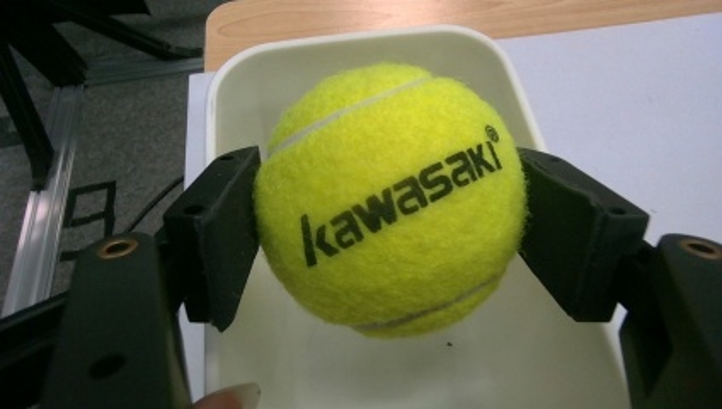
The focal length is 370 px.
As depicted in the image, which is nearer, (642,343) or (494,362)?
(642,343)

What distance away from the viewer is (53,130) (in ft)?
3.426

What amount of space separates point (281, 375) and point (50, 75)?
1.340 metres

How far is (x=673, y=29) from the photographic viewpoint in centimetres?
26.1

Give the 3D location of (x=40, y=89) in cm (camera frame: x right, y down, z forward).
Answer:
(-97.1, -34.9, 110.9)

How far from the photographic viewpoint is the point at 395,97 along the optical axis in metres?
0.080

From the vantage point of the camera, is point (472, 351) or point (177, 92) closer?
point (472, 351)

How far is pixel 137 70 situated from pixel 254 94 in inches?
49.46

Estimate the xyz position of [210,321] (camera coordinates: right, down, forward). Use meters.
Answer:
(-0.032, 0.025, 0.079)

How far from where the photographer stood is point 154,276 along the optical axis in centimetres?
6.5

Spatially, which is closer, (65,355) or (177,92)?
(65,355)

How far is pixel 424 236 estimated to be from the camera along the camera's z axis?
0.076 meters

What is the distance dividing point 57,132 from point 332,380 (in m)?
1.255

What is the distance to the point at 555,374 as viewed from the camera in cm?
11.2

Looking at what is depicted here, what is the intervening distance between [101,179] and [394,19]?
3.277 ft

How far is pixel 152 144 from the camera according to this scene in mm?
1030

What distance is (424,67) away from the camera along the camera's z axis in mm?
138

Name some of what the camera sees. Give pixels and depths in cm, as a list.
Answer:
- white bin (256, 84): 13.1 cm
